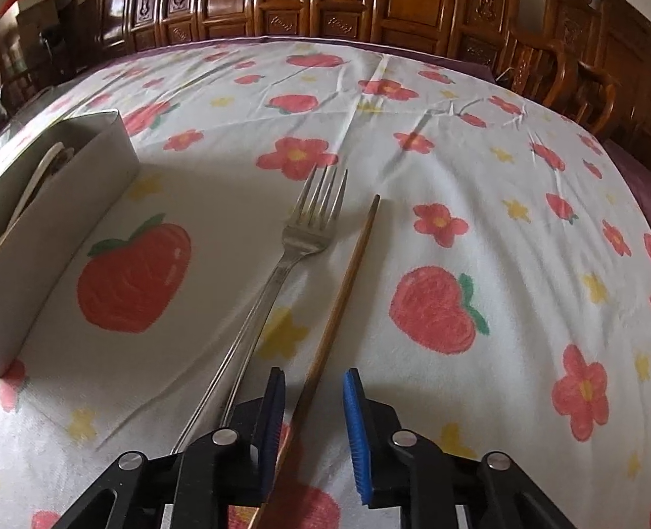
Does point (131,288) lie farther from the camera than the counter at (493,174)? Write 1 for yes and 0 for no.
0
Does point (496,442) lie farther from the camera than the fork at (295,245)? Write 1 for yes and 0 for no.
0
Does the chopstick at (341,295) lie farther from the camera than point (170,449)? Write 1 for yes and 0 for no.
1
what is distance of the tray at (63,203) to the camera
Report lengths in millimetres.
142mm.
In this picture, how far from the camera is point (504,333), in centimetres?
14.1cm.
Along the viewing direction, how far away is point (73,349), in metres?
0.124m.
